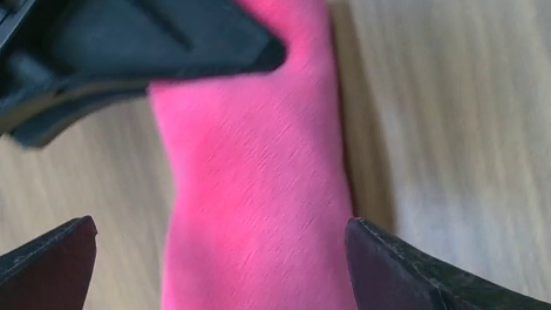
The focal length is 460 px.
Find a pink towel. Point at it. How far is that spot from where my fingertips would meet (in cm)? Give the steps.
Where the fingertips would meet: pixel (219, 225), depth ≈ 14.9 cm
Pink towel: pixel (259, 309), depth ≈ 16.8 cm
Forward = object depth − fingertip depth = 16.8 − 14.9 = 1.9 cm
Right of the fingertips ≈ 1.4 cm
Down from the fingertips ≈ 3.3 cm
Total distance = √(forward² + right² + down²) = √(1.9² + 1.4² + 3.3²) = 4.1 cm
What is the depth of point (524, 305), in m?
0.076
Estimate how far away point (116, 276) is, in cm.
30.6
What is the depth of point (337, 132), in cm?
18.3
